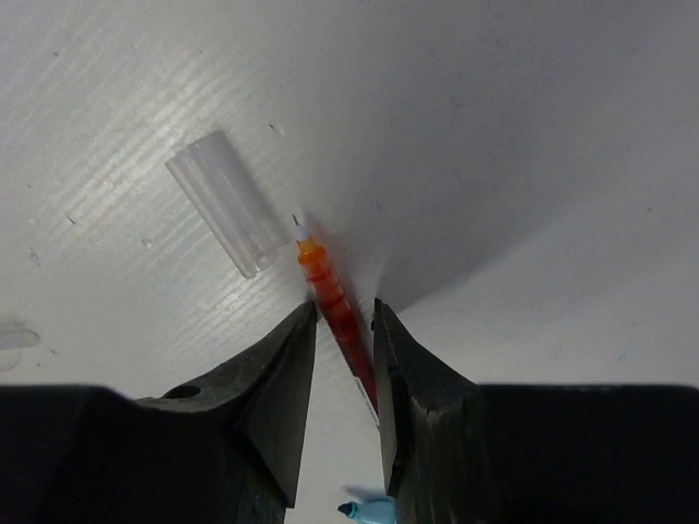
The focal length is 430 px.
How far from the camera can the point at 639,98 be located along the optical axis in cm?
11.6

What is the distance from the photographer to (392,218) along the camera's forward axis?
0.133 m

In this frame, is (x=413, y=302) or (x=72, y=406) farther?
(x=413, y=302)

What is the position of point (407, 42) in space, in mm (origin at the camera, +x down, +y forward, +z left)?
(-55, 107, -12)

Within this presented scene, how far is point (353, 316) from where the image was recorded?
0.492 feet

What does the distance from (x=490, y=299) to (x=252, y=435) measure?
10.5cm

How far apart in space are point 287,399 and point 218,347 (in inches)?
2.76

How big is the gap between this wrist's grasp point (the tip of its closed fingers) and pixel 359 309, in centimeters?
0.6

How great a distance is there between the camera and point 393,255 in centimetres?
14.0

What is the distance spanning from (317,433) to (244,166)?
0.122 metres

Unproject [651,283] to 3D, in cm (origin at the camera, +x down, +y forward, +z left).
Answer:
(0.8, 14.9, -10.3)

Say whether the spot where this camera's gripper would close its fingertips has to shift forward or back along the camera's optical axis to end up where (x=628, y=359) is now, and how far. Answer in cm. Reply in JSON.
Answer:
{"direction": "forward", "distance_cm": 1.9}

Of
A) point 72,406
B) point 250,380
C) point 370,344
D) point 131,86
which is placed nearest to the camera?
point 72,406

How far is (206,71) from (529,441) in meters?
0.112

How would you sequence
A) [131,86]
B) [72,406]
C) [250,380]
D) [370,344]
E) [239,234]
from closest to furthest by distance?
[72,406] < [250,380] < [131,86] < [239,234] < [370,344]

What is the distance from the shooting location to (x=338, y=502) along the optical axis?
0.216 metres

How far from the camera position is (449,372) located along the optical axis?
87 millimetres

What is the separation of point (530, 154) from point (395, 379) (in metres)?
0.079

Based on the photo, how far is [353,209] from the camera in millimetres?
131

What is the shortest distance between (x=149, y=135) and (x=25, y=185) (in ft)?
0.136

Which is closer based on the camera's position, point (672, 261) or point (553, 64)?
point (553, 64)

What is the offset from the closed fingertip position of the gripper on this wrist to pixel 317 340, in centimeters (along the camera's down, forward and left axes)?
(1.1, 0.9, 1.0)

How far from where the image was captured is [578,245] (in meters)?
0.140

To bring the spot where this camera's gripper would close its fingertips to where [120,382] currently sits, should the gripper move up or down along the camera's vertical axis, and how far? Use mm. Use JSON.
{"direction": "down", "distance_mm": 30}

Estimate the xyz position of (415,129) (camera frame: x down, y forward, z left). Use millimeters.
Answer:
(-36, 118, -16)

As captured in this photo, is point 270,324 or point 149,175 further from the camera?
point 270,324

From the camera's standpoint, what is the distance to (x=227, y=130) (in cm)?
11.7
